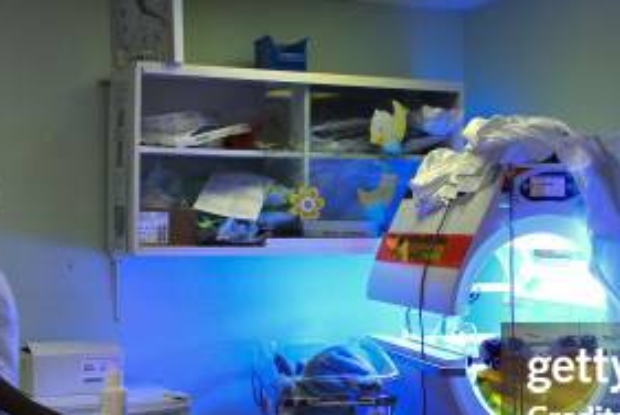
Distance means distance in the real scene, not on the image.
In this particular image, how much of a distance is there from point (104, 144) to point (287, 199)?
698 millimetres

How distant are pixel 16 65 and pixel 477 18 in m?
1.83

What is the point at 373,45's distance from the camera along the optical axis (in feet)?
13.9

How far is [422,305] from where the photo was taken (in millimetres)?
3187

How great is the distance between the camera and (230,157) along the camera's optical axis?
3913 millimetres

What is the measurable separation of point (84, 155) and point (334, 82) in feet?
3.10

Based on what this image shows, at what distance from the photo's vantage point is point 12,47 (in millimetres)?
3768

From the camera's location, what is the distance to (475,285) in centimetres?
339

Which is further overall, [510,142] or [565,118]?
[565,118]

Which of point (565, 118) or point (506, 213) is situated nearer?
point (506, 213)

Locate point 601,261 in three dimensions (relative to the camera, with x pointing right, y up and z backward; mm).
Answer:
(901, -167, -3154)

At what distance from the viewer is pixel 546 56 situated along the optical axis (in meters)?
3.83

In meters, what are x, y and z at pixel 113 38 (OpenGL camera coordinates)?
(-0.70, 0.61, -3.81)

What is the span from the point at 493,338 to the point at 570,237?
15.8 inches

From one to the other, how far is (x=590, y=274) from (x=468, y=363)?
52 cm

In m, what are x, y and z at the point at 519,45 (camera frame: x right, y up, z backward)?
(0.81, 0.63, -4.00)

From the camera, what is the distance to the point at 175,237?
362cm

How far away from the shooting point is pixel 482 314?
4.05 meters

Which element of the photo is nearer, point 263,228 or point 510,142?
point 510,142

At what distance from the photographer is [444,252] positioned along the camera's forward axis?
317 centimetres

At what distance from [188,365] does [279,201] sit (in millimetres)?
715
